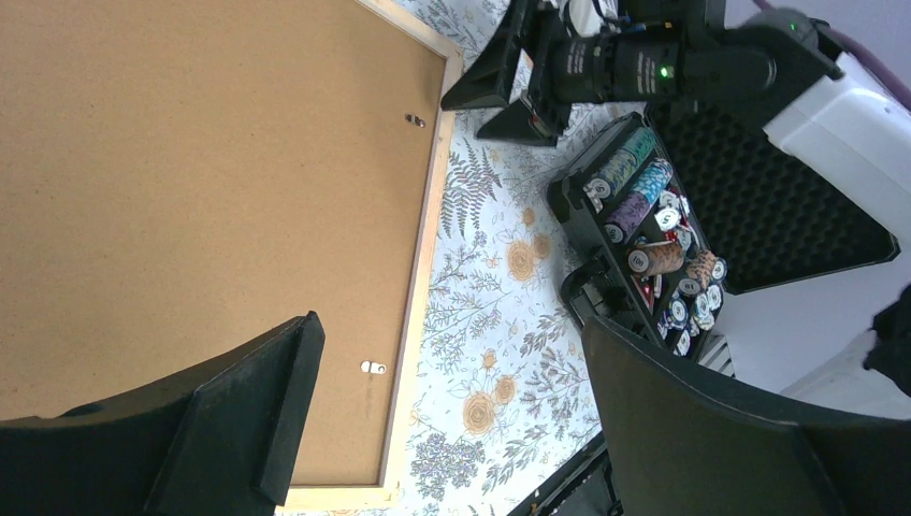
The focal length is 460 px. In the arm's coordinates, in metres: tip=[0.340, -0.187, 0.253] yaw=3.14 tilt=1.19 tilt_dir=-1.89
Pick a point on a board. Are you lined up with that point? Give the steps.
Board: pixel (215, 194)
Going straight down, the gripper lands at: (249, 341)
Gap right in the picture: about -0.033 m
Gap up in the picture: about 0.105 m
Picture right, in the arm's axes = (cos(yaw), sin(yaw)) = (cos(3.14), sin(3.14)) = (-1.000, 0.002)
Picture up, in the arm's axes = (-sin(yaw), cos(yaw)) = (-0.002, -1.000)
Move = gap right * picture right + gap up * picture up = -0.033 * (-1.000, 0.002) + 0.105 * (-0.002, -1.000) = (0.033, -0.105) m
Target = tip + move = (0.340, -0.187) + (0.033, -0.105) = (0.373, -0.292) m
Length of the move = sqrt(0.033^2 + (-0.105)^2) = 0.110 m
Lined up (within 0.02 m)? 0.110 >= 0.02, so no
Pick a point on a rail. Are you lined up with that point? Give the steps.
Rail: pixel (424, 259)
Going straight down, the gripper lands at: (249, 341)
Gap right in the picture: about 0.148 m
Gap up in the picture: about 0.080 m
Picture right, in the arm's axes = (cos(yaw), sin(yaw)) = (cos(3.14), sin(3.14)) = (-1.000, 0.002)
Picture up, in the arm's axes = (-sin(yaw), cos(yaw)) = (-0.002, -1.000)
Move = gap right * picture right + gap up * picture up = 0.148 * (-1.000, 0.002) + 0.080 * (-0.002, -1.000) = (-0.148, -0.080) m
Target = tip + move = (0.340, -0.187) + (-0.148, -0.080) = (0.192, -0.267) m
Length of the move = sqrt((-0.148)^2 + (-0.080)^2) = 0.168 m
Lined up (within 0.02 m)? 0.168 >= 0.02, so no
